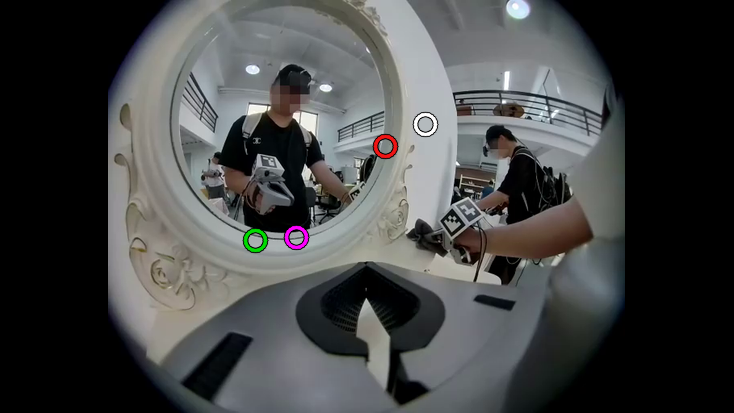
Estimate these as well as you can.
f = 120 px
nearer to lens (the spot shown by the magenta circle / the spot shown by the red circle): spot shown by the magenta circle
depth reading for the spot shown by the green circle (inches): 5.5
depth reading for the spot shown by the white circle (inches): 15.3
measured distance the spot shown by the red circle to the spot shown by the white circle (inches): 9.7
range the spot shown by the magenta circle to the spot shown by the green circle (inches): 2.8
